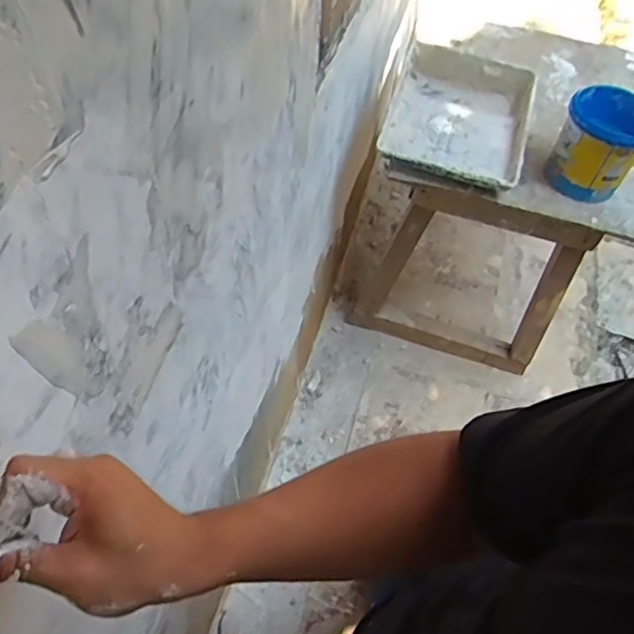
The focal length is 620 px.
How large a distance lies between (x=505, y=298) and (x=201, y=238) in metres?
1.329

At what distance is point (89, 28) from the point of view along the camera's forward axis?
33.2 centimetres

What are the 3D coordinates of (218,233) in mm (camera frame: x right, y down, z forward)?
(-100, -85, 639)

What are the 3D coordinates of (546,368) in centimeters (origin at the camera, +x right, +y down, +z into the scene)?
(60.2, 13.5, 162.3)

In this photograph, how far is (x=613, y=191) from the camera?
4.101ft

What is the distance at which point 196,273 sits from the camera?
0.598 meters

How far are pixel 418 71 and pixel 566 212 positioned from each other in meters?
0.460

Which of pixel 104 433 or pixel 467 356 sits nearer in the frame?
pixel 104 433

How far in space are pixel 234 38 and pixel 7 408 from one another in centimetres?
37.3

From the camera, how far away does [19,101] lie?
11.55 inches

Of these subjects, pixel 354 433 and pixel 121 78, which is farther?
pixel 354 433

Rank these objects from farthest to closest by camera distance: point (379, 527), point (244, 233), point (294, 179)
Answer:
1. point (294, 179)
2. point (244, 233)
3. point (379, 527)

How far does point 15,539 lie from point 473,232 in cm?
170.3

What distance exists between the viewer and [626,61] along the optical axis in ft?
5.385

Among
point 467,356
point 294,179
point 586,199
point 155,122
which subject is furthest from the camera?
point 467,356

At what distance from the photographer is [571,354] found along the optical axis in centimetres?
169.5

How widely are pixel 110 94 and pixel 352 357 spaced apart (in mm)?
1263

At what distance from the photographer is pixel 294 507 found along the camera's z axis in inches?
13.94

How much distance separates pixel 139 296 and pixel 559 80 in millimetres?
1378

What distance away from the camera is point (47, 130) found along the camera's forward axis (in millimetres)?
318

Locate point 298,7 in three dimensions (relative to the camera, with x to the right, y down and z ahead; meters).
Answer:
(-0.021, -0.358, 0.734)

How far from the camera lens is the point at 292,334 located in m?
1.237

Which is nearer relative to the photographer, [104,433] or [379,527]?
[379,527]
